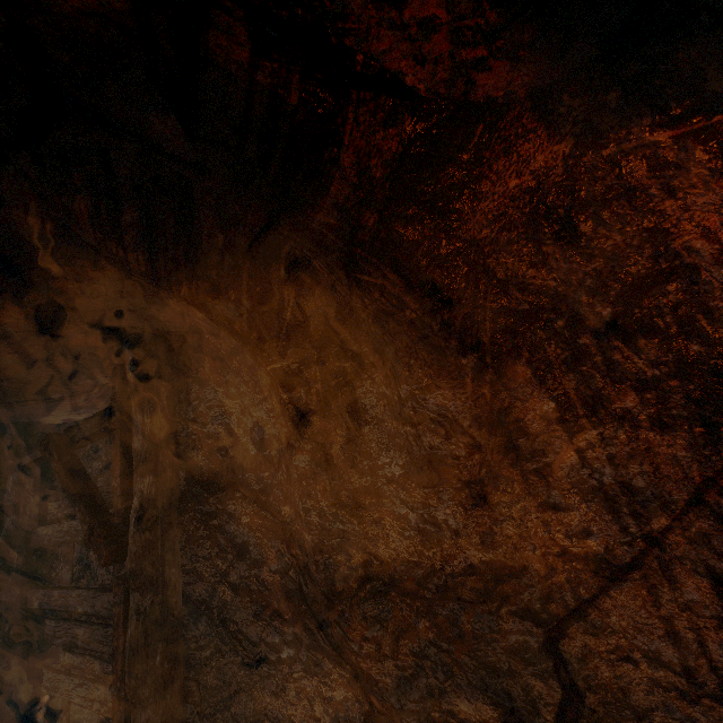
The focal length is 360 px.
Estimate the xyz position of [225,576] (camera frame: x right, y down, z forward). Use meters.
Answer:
(-1.27, 2.00, 3.36)

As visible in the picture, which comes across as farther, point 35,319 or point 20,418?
point 20,418

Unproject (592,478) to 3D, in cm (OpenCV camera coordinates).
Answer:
(121, 61, 189)

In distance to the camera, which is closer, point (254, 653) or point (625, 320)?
point (625, 320)

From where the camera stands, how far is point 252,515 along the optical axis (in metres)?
3.11

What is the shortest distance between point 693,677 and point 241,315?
117 inches

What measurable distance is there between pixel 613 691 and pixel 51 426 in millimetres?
7095

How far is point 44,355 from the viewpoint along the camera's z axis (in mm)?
3414

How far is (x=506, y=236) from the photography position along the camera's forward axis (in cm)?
194

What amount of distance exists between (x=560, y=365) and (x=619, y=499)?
28.7 inches

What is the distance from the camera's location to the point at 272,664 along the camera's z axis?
311cm

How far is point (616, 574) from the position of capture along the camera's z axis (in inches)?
71.8

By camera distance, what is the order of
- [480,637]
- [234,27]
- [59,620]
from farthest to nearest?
[59,620]
[480,637]
[234,27]

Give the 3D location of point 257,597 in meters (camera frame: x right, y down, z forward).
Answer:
(-0.91, 2.04, 3.14)

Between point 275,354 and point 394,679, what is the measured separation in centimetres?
218

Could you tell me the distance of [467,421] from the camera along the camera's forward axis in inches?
79.4

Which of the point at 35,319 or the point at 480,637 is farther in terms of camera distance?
the point at 35,319

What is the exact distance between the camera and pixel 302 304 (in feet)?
7.81

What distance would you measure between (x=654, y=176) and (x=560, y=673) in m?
2.54

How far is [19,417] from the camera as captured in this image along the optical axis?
4.88 metres

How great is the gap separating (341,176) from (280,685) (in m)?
3.89

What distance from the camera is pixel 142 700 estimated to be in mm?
2541

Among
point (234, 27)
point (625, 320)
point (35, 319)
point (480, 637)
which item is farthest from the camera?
point (35, 319)
